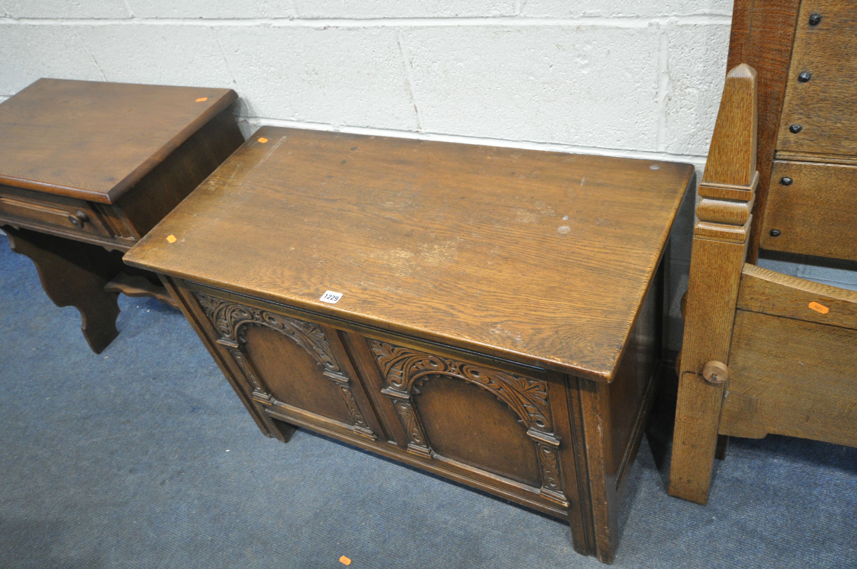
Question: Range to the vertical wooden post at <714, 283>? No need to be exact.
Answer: 50 inches.

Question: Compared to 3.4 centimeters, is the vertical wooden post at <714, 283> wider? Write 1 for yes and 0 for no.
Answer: 1

